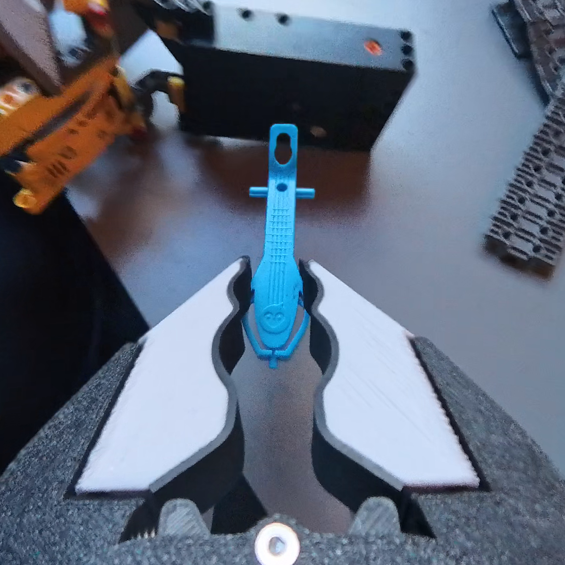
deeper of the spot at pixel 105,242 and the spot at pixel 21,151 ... The spot at pixel 105,242
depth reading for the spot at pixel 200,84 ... 19 centimeters
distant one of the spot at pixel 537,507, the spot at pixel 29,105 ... The spot at pixel 29,105
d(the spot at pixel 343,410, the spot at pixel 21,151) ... 18 centimeters
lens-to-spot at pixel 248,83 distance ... 18 centimeters
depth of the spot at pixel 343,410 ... 8 centimeters
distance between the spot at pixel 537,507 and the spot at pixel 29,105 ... 20 centimeters
